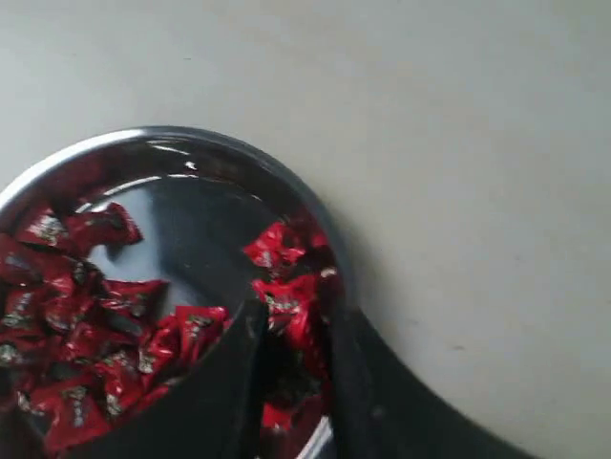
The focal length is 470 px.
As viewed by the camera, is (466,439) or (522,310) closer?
(466,439)

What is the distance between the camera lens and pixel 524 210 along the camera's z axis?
1.041 ft

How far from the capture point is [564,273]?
311 millimetres

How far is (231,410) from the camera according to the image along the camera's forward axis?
0.065 m

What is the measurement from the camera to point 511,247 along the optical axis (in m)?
0.313

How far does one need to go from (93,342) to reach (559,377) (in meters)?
0.286

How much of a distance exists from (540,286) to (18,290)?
0.325m

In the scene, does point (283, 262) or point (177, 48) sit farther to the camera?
point (177, 48)

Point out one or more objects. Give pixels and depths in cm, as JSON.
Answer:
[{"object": "bowl", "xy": [190, 229], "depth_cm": 30.7}]

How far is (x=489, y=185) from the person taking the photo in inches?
12.59

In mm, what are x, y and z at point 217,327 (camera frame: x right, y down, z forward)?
(-52, 71, 285)

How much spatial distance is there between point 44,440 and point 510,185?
0.329m

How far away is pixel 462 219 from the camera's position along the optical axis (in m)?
0.315

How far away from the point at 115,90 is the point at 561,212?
0.314 metres

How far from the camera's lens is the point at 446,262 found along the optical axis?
0.310m

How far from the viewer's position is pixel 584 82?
335mm

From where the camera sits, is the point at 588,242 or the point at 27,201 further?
the point at 588,242

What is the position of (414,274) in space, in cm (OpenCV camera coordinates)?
(7.2, 4.3, 30.8)
